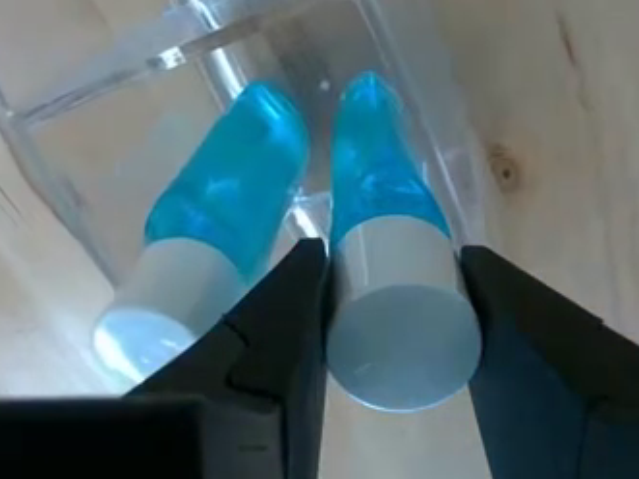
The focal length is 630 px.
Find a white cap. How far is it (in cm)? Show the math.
Pixel: (404, 329)
Opposite edges: (403, 217), (403, 410)
Size in pixels = 410 - 217 = 193 px
Actual size ~ 2.7 cm
Distance from the camera = focal length * actual size / size in pixels = 630 * 2.7 / 193 = 8.8 cm
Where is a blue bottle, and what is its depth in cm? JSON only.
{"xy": [221, 209], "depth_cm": 11.8}
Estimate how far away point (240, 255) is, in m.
0.111
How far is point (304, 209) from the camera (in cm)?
18.0
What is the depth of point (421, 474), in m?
0.236
